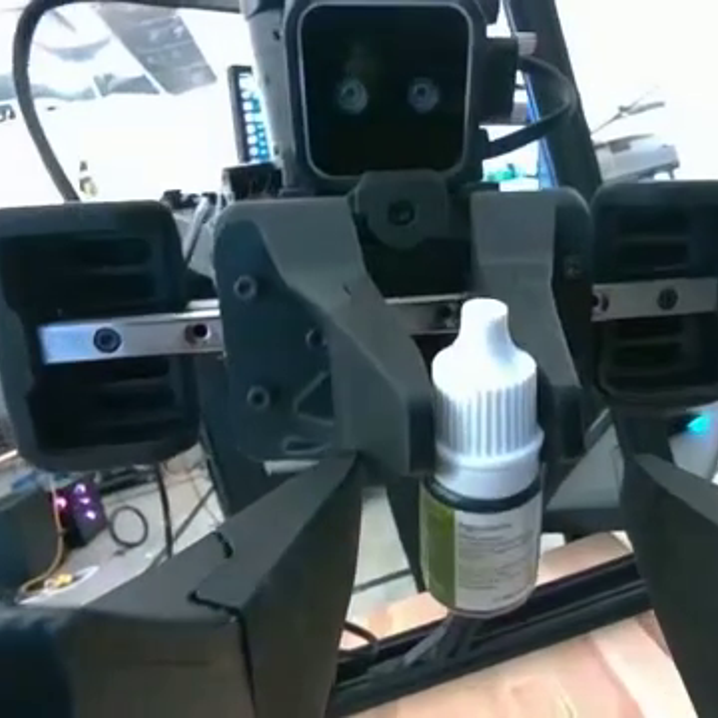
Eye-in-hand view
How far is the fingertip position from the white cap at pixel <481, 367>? About 1.3 inches
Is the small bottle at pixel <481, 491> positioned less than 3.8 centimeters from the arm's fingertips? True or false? True
